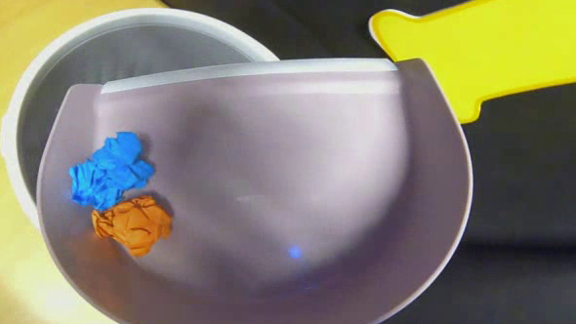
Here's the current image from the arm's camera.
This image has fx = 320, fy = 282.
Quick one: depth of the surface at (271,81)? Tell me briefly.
About 6.5 inches from the camera.
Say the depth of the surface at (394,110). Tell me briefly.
6.7 inches.
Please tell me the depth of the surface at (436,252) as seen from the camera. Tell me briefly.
I'd estimate 4.7 inches.
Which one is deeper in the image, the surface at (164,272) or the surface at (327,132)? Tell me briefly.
It's the surface at (327,132).
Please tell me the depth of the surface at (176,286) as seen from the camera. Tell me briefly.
The depth is 5.3 inches.
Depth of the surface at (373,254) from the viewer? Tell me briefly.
It's 5.7 inches away.
